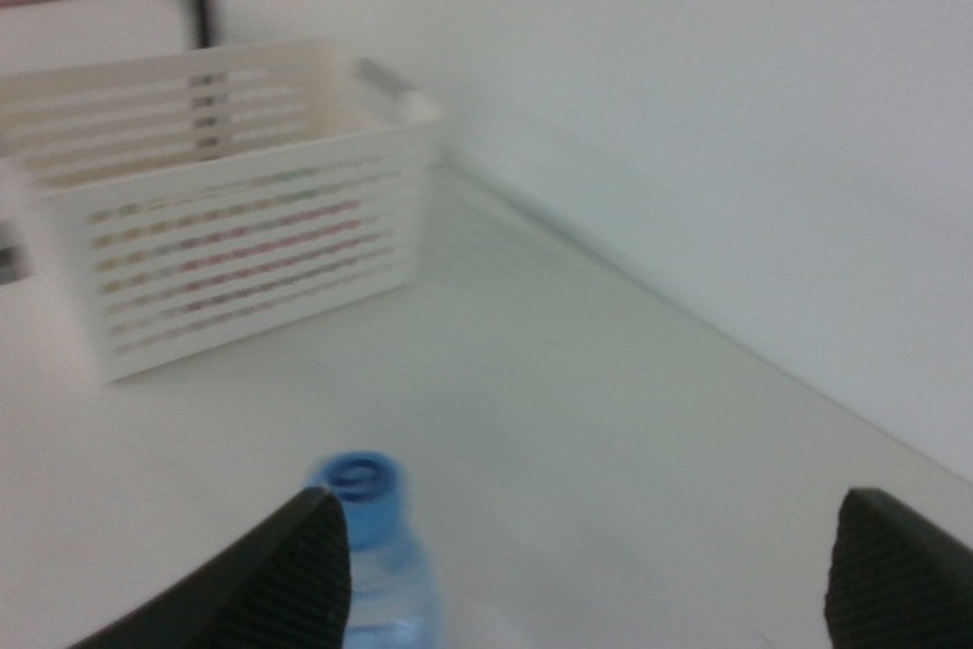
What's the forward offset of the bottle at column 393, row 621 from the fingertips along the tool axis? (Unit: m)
0.125 m.
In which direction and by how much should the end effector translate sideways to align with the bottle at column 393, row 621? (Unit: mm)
60 mm left.
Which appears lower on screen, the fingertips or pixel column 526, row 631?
Pixel column 526, row 631.
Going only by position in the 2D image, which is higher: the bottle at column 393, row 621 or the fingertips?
The fingertips.
